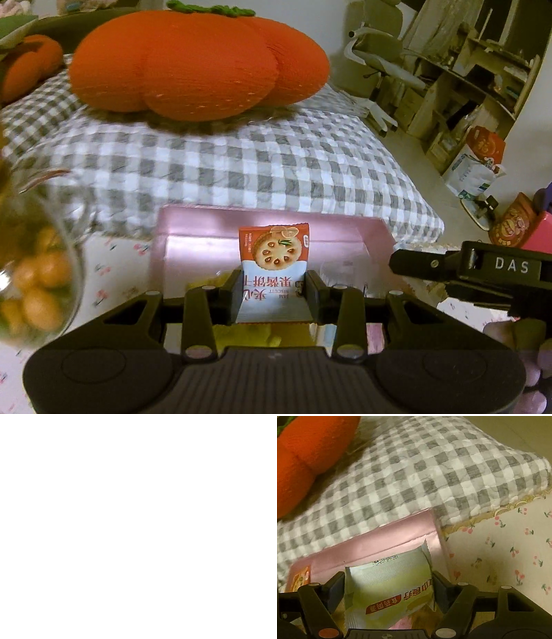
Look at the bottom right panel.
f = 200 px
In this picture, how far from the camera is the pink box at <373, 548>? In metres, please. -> Relative to the camera, the pink box at <373, 548> sits at a depth of 0.281 m.
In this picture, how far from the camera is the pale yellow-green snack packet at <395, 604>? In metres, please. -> Relative to the camera, the pale yellow-green snack packet at <395, 604> sits at a depth of 0.120 m.
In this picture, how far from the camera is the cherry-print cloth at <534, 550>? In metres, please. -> Relative to the camera, the cherry-print cloth at <534, 550> sits at a depth of 0.201 m.
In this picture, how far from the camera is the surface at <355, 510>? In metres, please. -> Relative to the camera, the surface at <355, 510> sits at a depth of 0.275 m.
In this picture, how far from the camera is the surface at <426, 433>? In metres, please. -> Relative to the camera, the surface at <426, 433> sits at a depth of 0.304 m.
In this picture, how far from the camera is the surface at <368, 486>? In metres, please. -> Relative to the camera, the surface at <368, 486> sits at a depth of 0.279 m.
